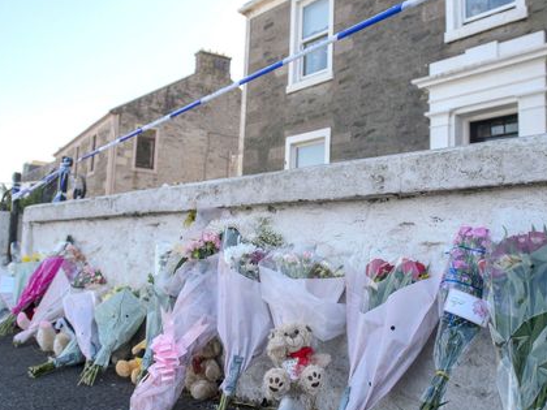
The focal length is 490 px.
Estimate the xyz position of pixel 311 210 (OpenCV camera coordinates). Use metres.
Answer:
(0.26, 0.04, 3.27)

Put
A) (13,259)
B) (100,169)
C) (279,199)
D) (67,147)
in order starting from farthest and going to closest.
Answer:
(67,147) > (100,169) > (13,259) > (279,199)

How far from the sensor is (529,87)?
282 inches

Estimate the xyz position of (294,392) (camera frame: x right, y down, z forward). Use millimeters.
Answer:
(117, 1031, 2659)

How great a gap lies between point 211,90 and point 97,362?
2015 centimetres

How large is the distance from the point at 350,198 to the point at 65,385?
2.52 m

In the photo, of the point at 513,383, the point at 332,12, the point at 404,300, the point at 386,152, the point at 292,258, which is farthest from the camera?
the point at 332,12

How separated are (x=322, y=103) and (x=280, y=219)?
23.7ft

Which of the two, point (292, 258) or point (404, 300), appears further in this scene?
point (292, 258)

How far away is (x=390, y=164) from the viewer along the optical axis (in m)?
2.80

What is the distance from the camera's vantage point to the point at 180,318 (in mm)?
3184

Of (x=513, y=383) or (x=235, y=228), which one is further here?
(x=235, y=228)

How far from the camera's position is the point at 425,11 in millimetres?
8697

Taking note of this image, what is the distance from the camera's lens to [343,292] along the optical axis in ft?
8.84

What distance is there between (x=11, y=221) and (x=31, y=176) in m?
20.3

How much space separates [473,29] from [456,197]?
648 cm

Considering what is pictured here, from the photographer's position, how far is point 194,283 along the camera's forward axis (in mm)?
3250

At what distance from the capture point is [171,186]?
4548mm

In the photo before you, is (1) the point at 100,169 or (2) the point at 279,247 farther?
(1) the point at 100,169

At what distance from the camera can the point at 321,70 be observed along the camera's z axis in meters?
10.5

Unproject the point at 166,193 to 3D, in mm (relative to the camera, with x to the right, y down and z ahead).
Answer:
(-994, -107, 4488)

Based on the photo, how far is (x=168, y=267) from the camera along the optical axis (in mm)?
3544

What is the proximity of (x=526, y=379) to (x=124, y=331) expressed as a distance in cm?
305
